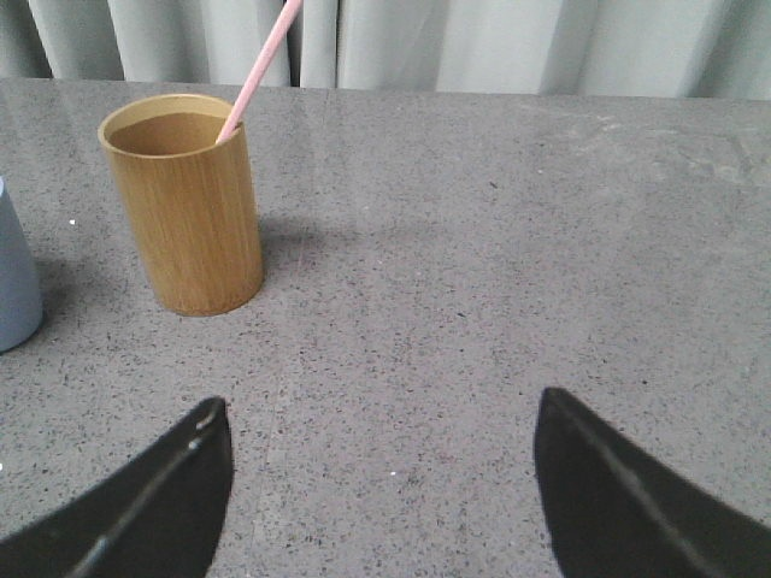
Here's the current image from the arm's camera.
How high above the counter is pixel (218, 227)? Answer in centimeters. 7.5
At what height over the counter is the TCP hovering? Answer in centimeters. 20.2
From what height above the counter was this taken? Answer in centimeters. 30.4
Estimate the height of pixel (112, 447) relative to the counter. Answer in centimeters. 0.0
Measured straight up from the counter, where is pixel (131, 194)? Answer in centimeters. 10.1
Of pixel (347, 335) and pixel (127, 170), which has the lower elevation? pixel (347, 335)
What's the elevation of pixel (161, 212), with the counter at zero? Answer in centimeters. 9.2
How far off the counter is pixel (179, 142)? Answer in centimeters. 9.8
